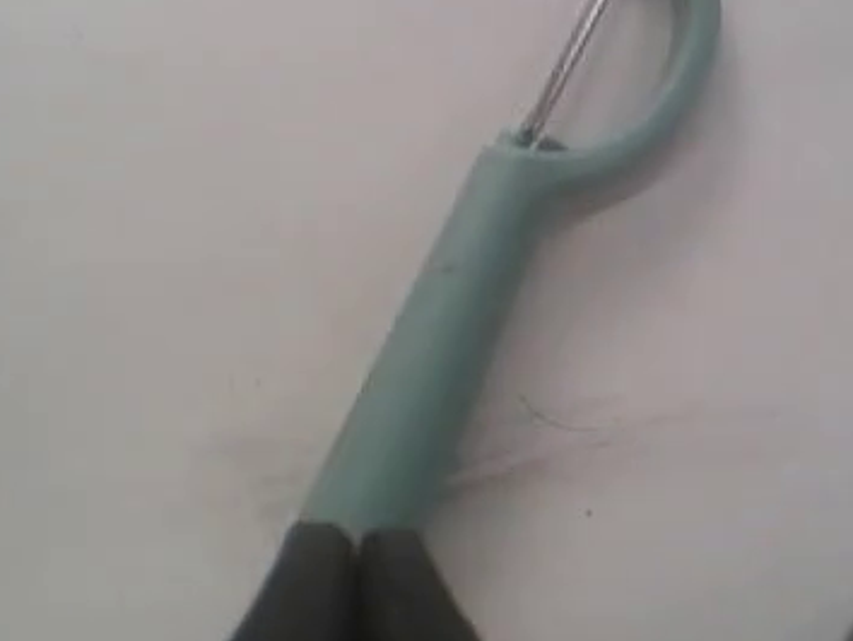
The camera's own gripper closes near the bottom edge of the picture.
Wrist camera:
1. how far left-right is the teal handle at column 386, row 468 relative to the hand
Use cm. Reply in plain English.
0.6cm right to line up with the teal handle at column 386, row 468.
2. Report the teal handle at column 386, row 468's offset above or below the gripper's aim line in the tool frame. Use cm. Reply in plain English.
The TCP, moving up or down in the end effector's frame to center on the teal handle at column 386, row 468, needs to go 3.5cm down.
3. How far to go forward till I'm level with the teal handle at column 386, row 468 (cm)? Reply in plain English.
Roughly 10.0cm.
